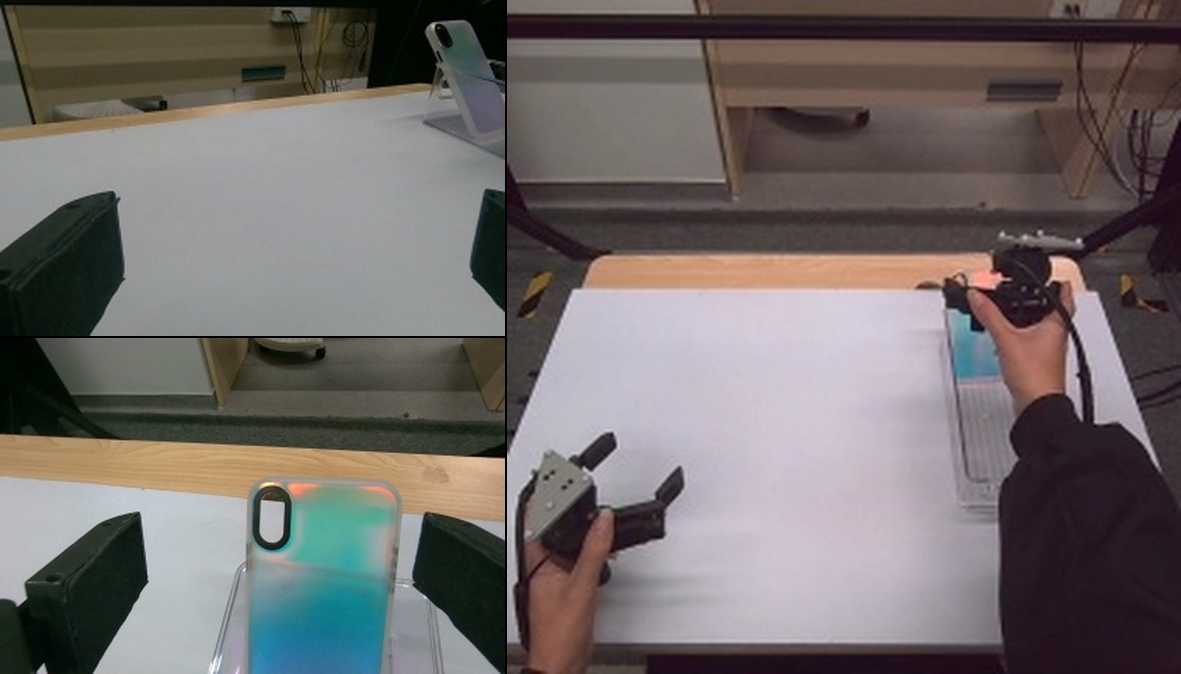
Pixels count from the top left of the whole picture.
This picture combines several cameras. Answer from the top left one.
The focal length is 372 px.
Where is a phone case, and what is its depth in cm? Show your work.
Location: (468, 80)
Edge pixels: (442, 21), (496, 139)
Apparent span = sqrt((496 - 442)**2 + (139 - 21)**2) = 130 px
Actual span ~ 15.5 cm
Distance = focal length * actual span / apparent span = 372 * 15.5 / 130 = 44.4 cm
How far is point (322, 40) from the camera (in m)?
1.601
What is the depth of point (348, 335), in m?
0.185
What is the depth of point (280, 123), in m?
0.439
